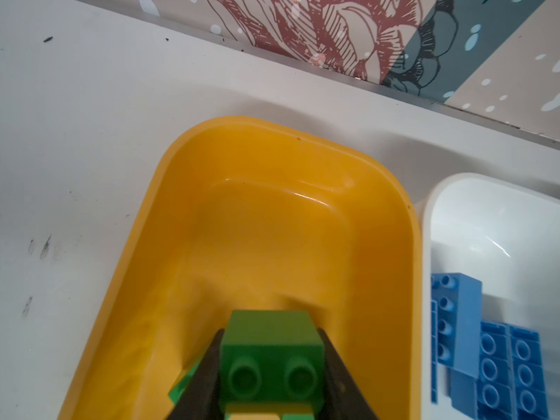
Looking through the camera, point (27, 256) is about 6 inches away.
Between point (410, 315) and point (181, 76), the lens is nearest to point (410, 315).
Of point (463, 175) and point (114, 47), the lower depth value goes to point (463, 175).
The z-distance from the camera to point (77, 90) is 8 inches.
